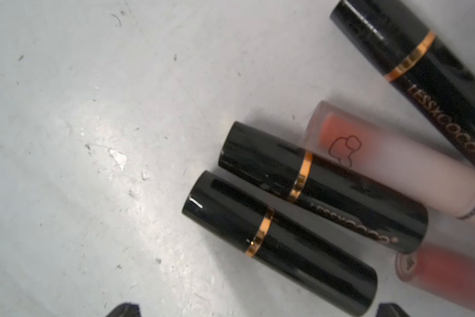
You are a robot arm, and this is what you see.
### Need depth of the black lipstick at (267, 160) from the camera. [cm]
About 10.6 centimetres.

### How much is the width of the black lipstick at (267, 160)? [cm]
Around 1.8 centimetres, I'd say.

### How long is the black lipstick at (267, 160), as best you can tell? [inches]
close to 3.1 inches

